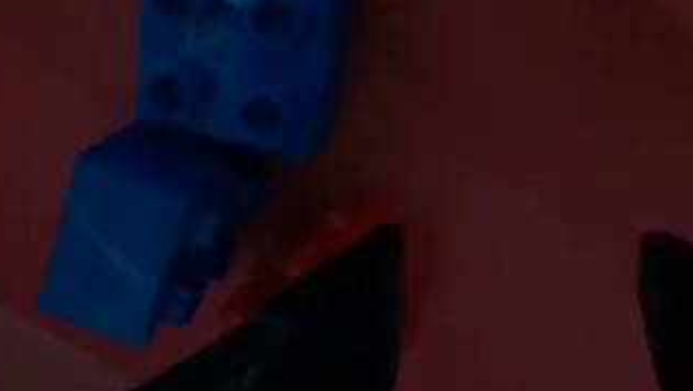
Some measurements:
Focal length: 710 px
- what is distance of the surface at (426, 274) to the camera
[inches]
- about 6.0 in
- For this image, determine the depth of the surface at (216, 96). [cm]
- about 12.2 cm
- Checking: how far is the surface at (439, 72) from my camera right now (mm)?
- about 134 mm
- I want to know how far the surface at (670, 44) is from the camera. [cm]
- about 12.2 cm
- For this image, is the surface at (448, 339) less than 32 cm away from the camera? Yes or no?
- yes
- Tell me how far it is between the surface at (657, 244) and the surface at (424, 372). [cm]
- about 7.9 cm
